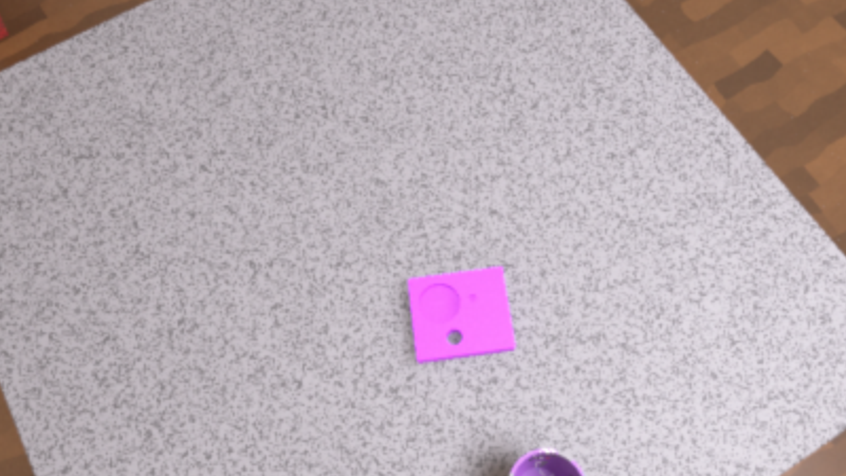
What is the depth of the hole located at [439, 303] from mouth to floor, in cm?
1.0cm.
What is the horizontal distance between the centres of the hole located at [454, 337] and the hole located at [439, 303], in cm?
3.8cm.
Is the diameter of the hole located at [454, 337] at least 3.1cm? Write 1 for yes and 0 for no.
0
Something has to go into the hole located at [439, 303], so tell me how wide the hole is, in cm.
4.3cm.
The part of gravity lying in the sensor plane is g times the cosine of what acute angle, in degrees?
68 degrees.
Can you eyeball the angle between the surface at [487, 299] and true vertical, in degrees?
89 degrees.
